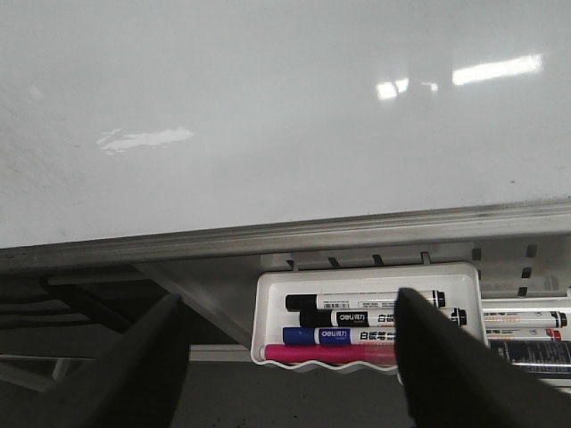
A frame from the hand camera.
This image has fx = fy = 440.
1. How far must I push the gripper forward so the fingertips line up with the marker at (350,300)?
Roughly 24.1 centimetres ahead of the tips.
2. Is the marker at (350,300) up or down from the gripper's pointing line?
Move down.
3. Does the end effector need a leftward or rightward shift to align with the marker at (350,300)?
Looks like right.
